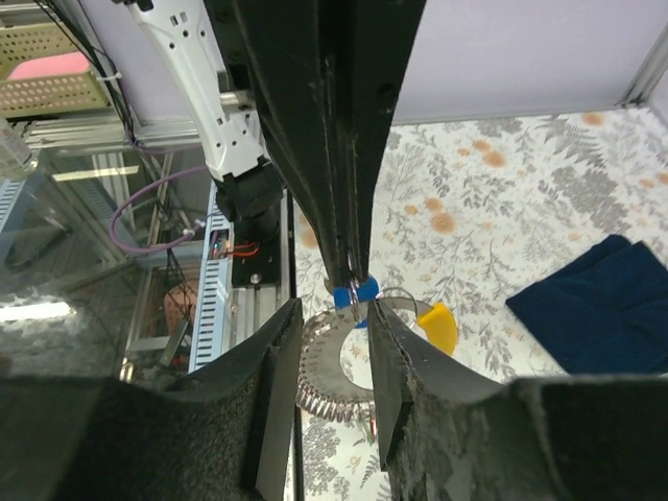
The forward distance from the fingertips along the approach axis to the yellow-tagged key seen at (x=444, y=323) is 1.1 in.
The TCP must translate sideways to align with the yellow-tagged key seen at (x=444, y=323), by 2.2 in right.
